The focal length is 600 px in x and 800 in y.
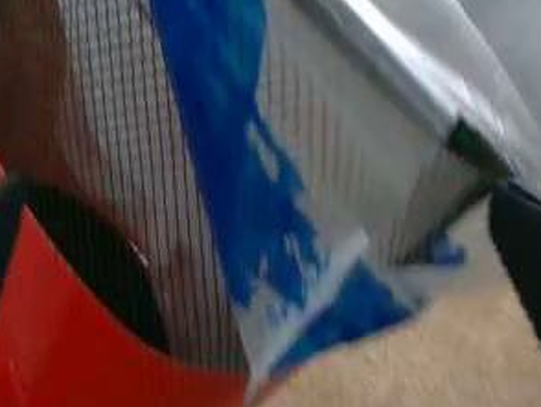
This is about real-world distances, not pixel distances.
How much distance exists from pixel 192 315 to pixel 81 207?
1.72 inches

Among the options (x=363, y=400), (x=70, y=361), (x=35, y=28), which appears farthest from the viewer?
(x=363, y=400)

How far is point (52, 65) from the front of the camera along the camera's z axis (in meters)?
0.17

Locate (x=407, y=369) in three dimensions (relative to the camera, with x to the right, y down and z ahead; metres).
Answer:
(0.146, 0.133, 0.664)

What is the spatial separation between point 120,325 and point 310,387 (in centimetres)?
49.3

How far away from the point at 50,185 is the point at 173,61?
0.06 meters

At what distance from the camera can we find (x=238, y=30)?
14.6 centimetres

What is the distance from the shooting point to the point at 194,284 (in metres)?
0.18

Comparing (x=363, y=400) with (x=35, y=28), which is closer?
(x=35, y=28)

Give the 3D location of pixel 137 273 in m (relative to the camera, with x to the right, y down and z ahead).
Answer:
(-0.042, 0.017, 0.188)

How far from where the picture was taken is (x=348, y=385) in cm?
65.8

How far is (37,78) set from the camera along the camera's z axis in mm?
177

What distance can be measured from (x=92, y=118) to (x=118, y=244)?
3.2 cm

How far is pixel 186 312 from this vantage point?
7.43 inches

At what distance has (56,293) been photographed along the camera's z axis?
20.1 cm

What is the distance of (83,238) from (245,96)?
0.07 metres

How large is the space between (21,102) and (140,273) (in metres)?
0.06

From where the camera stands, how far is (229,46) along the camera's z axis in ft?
0.49

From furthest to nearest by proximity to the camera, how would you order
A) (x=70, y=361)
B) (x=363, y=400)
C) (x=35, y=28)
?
1. (x=363, y=400)
2. (x=70, y=361)
3. (x=35, y=28)

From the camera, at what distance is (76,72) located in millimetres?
170

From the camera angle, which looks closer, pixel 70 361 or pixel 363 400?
pixel 70 361

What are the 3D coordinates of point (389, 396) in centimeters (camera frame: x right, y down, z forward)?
(12.2, 15.0, 64.1)
